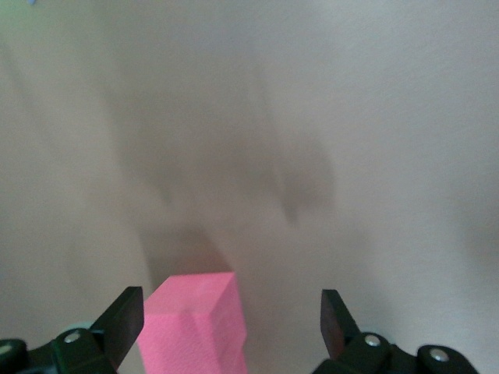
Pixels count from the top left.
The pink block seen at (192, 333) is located 5 centimeters from the end effector's fingertips.
